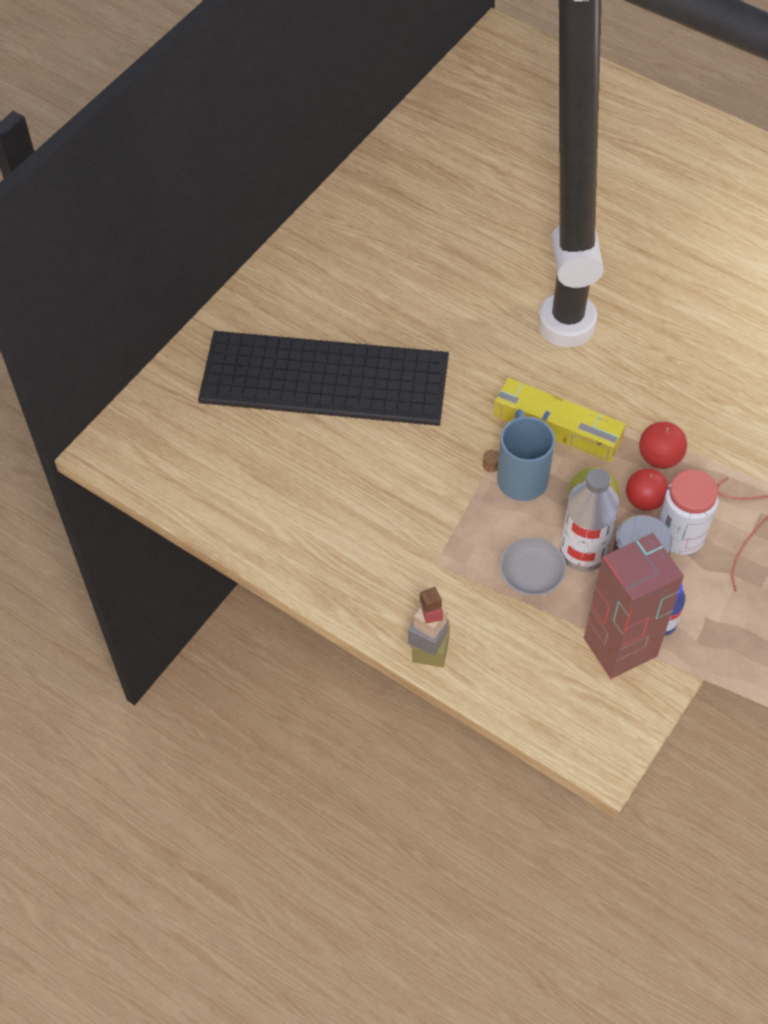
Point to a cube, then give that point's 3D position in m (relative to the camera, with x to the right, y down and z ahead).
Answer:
[430,599], at (0.058, 0.109, 1.875)

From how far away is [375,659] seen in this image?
200.6 cm

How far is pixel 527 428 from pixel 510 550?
0.174 metres

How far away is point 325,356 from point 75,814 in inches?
41.36

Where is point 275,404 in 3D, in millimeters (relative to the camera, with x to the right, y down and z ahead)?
(-159, -157, 2209)

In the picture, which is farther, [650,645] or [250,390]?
[250,390]

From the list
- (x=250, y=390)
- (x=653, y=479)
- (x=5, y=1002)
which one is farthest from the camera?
(x=5, y=1002)

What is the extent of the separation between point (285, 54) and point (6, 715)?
54.42 inches

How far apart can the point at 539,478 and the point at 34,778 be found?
1240 mm

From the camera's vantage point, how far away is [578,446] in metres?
2.171

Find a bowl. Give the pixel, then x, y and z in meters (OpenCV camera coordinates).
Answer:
(533, 566), at (0.205, 0.075, 2.073)

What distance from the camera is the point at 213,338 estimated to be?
2.275 meters

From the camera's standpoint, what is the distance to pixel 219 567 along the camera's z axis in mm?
2097

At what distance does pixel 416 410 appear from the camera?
7.211ft

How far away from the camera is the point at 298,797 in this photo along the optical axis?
9.106 ft

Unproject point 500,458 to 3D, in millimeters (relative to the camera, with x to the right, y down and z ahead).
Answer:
(161, -74, 2091)

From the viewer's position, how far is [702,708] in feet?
9.394

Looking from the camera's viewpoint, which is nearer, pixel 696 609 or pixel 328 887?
pixel 696 609

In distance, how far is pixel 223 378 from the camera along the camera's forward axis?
223.1cm
